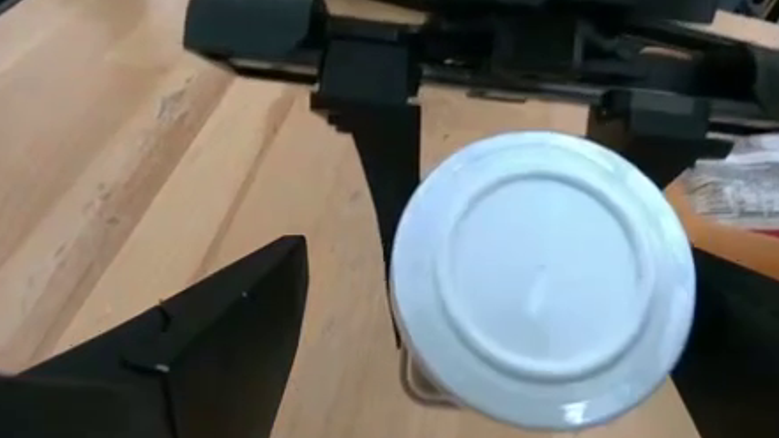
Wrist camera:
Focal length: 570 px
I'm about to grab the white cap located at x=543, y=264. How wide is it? about 0.041 metres
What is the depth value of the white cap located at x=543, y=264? about 0.077 metres
